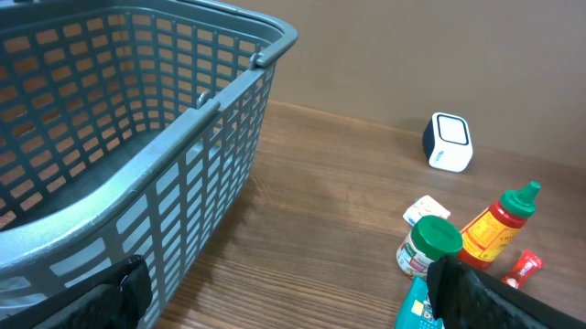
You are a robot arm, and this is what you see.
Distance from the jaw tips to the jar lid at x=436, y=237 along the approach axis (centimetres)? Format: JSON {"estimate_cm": 26.0}
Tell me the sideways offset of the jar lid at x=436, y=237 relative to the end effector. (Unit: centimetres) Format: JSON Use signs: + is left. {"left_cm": -20.1}
